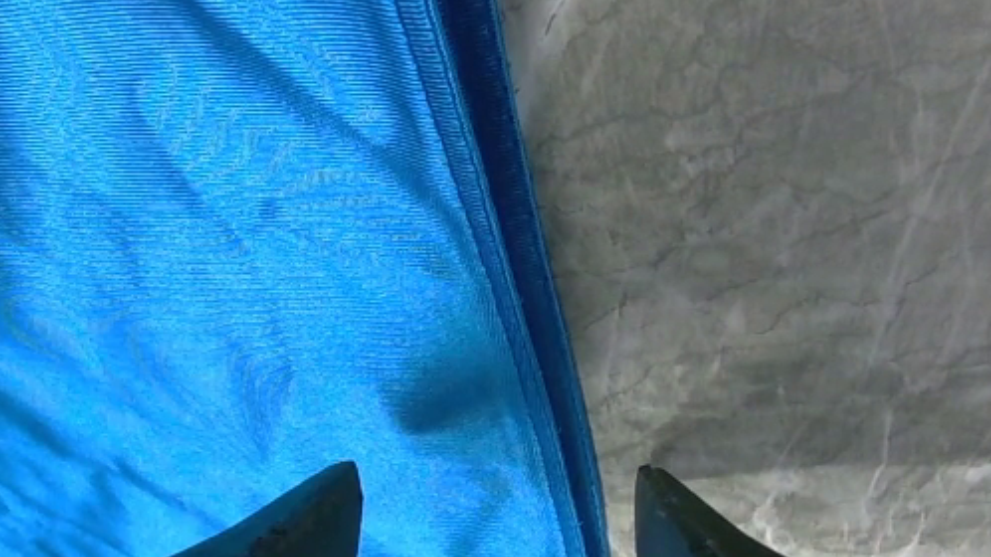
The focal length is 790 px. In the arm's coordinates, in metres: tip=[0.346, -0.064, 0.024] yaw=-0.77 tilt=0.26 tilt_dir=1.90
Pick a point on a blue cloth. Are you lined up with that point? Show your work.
Blue cloth: pixel (207, 245)
Where the gripper would land: (506, 449)
Error right in the image ≈ -0.053 m
Error up in the image ≈ 0.040 m
Image right, in the arm's axes = (cos(yaw), sin(yaw)) = (cos(-0.77), sin(-0.77)) = (0.718, -0.696)
Image up, in the arm's axes = (-sin(yaw), cos(yaw)) = (0.696, 0.718)
Move = error right × image right + error up × image up = -0.053 × (0.718, -0.696) + 0.040 × (0.696, 0.718) = (-0.010, 0.066) m
New position = tip + move = (0.346, -0.064) + (-0.010, 0.066) = (0.336, 0.002) m
Distance to move = √((-0.010)² + 0.066²) = 0.067 m
Lined up (within 0.02 m)? 0.067 ≥ 0.02, so no
